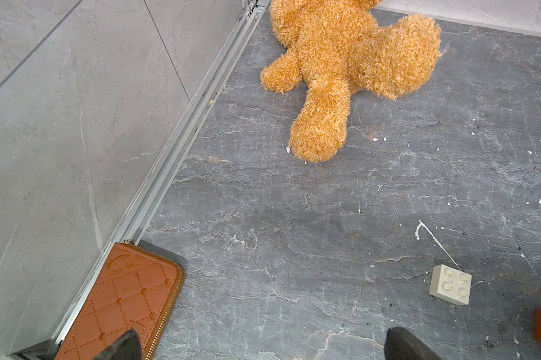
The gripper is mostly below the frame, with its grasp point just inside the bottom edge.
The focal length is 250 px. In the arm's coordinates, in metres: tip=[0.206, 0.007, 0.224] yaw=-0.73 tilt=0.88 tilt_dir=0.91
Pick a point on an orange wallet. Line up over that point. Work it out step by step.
Orange wallet: at (140, 279)
Going straight down, the gripper lands at: (281, 332)
Offset right in the image ≈ -0.166 m
Offset up in the image ≈ 0.055 m
Image right, in the arm's axes = (cos(yaw), sin(yaw)) = (cos(-0.73), sin(-0.73)) = (0.745, -0.667)
Image up, in the arm's axes = (-sin(yaw), cos(yaw)) = (0.667, 0.745)
Move = offset right × image right + offset up × image up = -0.166 × (0.745, -0.667) + 0.055 × (0.667, 0.745) = (-0.087, 0.152) m
New position = tip + move = (0.206, 0.007) + (-0.087, 0.152) = (0.119, 0.159) m
Distance to move = √((-0.087)² + 0.152²) = 0.175 m
Lined up to begin with (within 0.02 m)? 0.175 ≥ 0.02, so no
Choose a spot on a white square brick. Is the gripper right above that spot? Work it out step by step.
White square brick: at (449, 280)
Going straight down, the gripper lands at: (281, 332)
Offset right in the image ≈ 0.188 m
Offset up in the image ≈ 0.048 m
Image right, in the arm's axes = (cos(yaw), sin(yaw)) = (cos(-0.73), sin(-0.73)) = (0.745, -0.667)
Image up, in the arm's axes = (-sin(yaw), cos(yaw)) = (0.667, 0.745)
Move = offset right × image right + offset up × image up = 0.188 × (0.745, -0.667) + 0.048 × (0.667, 0.745) = (0.172, -0.090) m
New position = tip + move = (0.206, 0.007) + (0.172, -0.090) = (0.378, -0.083) m
Distance to move = √(0.172² + (-0.090)²) = 0.194 m
Lined up (within 0.02 m)? 0.194 ≥ 0.02, so no
